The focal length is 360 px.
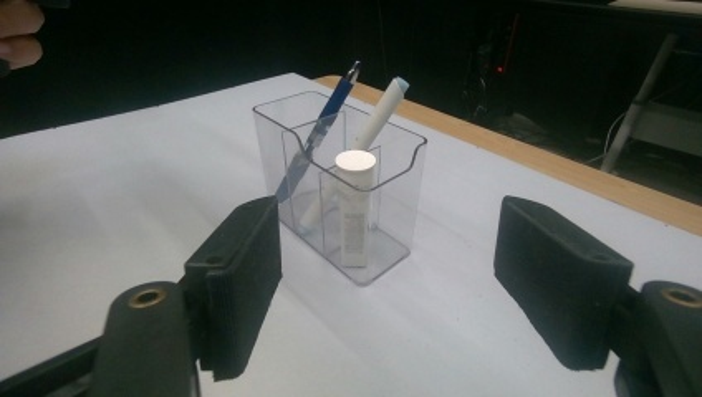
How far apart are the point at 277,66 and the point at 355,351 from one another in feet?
3.413

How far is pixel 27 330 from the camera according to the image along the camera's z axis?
9.14 inches

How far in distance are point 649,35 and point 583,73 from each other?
0.235 metres

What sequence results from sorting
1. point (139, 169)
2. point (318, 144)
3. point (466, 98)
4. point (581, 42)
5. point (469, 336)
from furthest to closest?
point (466, 98)
point (581, 42)
point (139, 169)
point (318, 144)
point (469, 336)

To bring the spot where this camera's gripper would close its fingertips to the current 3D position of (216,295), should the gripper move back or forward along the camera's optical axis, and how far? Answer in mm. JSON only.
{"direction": "back", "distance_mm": 49}

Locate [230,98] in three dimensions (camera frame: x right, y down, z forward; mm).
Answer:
(-190, -159, 571)

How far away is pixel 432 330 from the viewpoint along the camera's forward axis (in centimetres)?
23.6

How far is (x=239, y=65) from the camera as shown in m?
0.982

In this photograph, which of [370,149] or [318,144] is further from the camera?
[318,144]

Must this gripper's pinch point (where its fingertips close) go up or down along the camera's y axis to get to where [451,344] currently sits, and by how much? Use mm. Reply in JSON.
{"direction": "down", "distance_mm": 86}

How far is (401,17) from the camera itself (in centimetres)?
158.2

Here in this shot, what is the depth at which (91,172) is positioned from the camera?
1.275ft

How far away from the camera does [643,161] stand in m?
1.784

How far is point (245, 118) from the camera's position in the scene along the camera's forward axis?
512mm

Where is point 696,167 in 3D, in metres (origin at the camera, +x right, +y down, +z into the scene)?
(1.575, -0.139, 1.632)

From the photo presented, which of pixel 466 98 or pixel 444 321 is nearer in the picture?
pixel 444 321

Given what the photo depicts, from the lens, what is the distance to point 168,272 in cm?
27.5

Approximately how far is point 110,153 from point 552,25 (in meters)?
1.824

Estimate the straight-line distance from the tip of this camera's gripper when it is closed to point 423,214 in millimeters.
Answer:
233

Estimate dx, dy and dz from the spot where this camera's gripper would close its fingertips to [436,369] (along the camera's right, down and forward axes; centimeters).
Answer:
(4.2, 9.6, 10.1)

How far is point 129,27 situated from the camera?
0.735 m

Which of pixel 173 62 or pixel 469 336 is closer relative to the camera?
pixel 469 336

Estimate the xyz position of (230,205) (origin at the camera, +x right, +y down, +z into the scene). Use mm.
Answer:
(-115, 7, 345)

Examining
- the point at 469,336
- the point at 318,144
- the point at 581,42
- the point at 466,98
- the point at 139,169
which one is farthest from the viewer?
the point at 466,98

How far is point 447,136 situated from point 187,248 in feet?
1.109

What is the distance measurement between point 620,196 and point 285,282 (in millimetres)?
375

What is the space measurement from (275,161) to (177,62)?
2.341ft
